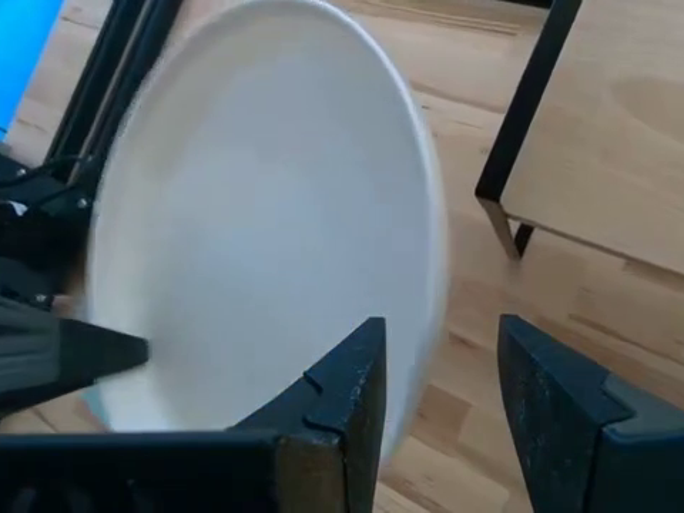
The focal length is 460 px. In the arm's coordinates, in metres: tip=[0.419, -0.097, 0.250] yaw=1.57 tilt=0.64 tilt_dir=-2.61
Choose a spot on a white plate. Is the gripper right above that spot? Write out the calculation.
White plate: pixel (270, 232)
Going straight down, the gripper lands at: (536, 340)
Offset right in the picture ~ -0.086 m
Offset up in the picture ~ 0.043 m
Picture right, in the arm's axes = (cos(yaw), sin(yaw)) = (cos(1.57), sin(1.57)) = (0.001, 1.000)
Picture up, in the arm's axes = (-sin(yaw), cos(yaw)) = (-1.000, 0.001)
Move = offset right * picture right + offset up * picture up = -0.086 * (0.001, 1.000) + 0.043 * (-1.000, 0.001) = (-0.043, -0.086) m
New position = tip + move = (0.419, -0.097) + (-0.043, -0.086) = (0.376, -0.183) m
Distance to move = sqrt((-0.043)**2 + (-0.086)**2) = 0.096 m
Lined up (within 0.02 m)? 0.096 >= 0.02, so no
